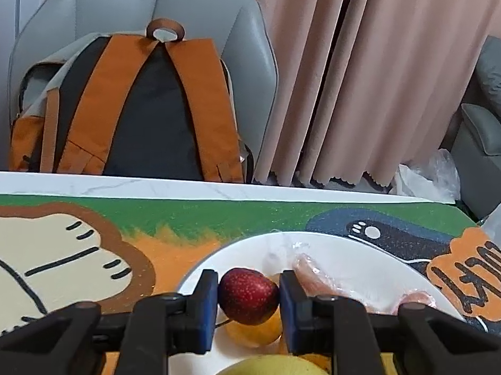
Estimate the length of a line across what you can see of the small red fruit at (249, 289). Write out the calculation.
Physical size ≈ 2.0 cm
Endpoints: (244, 324), (252, 270)
Apparent size = √((252 - 244)² + (324 - 270)²) = 55 px
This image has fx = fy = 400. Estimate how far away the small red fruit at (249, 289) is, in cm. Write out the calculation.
Distance = focal length × physical size / apparent size = 400 × 2.0 / 55 = 14.5 cm
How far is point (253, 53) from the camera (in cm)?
65.3
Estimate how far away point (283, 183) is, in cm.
176.9
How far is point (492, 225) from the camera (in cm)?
145.7
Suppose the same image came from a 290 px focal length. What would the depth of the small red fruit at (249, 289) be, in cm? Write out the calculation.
Distance = focal length × physical size / apparent size = 290 × 2.0 / 55 = 10.5 cm
